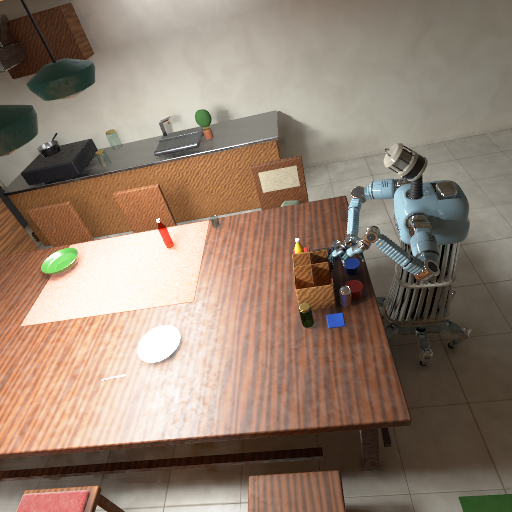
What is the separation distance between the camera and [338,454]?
2423mm

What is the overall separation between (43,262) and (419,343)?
306.1 cm

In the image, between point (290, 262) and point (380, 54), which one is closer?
point (290, 262)

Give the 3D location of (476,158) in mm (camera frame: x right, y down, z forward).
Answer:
(2608, -1153, 4511)

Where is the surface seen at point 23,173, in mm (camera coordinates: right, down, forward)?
(-2753, -977, 4516)

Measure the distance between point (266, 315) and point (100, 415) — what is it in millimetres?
1083

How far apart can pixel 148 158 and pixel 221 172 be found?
865 millimetres

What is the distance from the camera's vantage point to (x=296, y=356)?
2095 mm

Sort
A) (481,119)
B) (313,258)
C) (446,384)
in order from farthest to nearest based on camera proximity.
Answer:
(481,119)
(446,384)
(313,258)

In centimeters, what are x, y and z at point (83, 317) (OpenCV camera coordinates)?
(-123.5, 44.0, 272.9)

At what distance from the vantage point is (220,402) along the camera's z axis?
6.527 ft

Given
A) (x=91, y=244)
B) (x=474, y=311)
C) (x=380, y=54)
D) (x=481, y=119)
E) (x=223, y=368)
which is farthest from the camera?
(x=481, y=119)

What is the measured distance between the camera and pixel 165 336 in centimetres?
241.4

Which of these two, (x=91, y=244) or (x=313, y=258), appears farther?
(x=91, y=244)

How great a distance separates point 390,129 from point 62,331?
14.257 ft

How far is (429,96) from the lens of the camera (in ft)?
15.08

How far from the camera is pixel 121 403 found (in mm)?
2121

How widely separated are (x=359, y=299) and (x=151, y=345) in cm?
131.3

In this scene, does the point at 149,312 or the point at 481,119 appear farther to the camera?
the point at 481,119

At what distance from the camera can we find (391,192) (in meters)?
2.37

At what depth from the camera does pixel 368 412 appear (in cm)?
178.0

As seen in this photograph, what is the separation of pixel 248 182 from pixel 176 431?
313.9cm

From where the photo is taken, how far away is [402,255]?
183.2 centimetres
